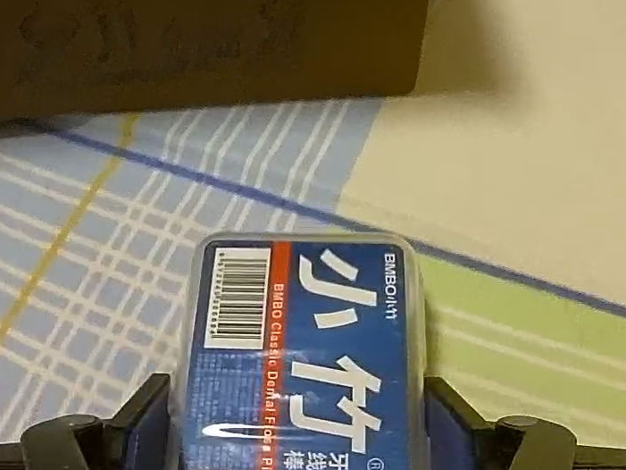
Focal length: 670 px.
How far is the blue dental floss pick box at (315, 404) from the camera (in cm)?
12.6
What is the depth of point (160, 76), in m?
0.205
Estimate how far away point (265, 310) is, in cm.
13.4
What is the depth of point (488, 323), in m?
0.177
